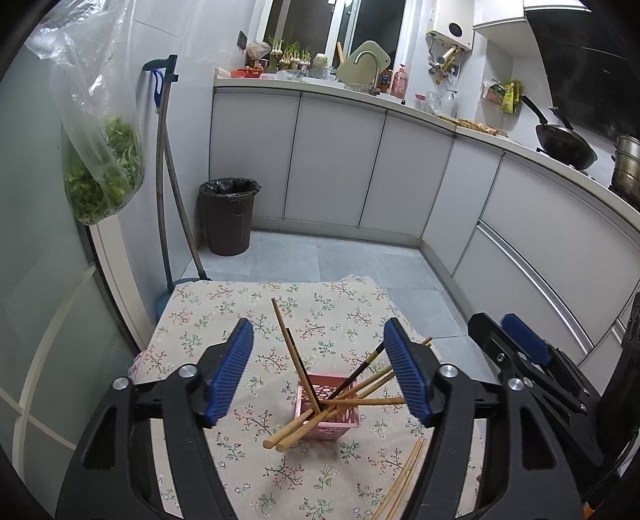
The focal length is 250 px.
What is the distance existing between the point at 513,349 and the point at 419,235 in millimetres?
1390

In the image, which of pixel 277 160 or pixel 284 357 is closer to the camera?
pixel 284 357

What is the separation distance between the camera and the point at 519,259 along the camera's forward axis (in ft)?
2.22

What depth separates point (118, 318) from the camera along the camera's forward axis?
0.33 metres

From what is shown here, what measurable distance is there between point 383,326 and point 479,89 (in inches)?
64.68

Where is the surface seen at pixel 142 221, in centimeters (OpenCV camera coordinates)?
(-50.4, -11.3, 55.9)

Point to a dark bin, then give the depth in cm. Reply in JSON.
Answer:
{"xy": [228, 216], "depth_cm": 96.6}

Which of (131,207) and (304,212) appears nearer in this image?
(131,207)

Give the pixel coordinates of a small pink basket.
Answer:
[335, 420]

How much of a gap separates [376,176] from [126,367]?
1245mm

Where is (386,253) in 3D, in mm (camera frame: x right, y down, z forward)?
(371, -46, 1354)

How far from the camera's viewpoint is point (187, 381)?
0.236 feet

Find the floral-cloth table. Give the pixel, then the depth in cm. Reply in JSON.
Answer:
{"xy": [224, 316], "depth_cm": 46.3}

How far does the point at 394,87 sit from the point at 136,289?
1.82 metres

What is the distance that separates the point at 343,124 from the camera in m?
1.01

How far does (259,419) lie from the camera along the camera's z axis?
31.6 cm

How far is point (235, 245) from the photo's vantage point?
107.4cm

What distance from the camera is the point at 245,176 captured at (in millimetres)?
1118

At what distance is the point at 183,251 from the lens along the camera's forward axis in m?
0.92

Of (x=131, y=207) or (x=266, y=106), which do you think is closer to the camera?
(x=131, y=207)
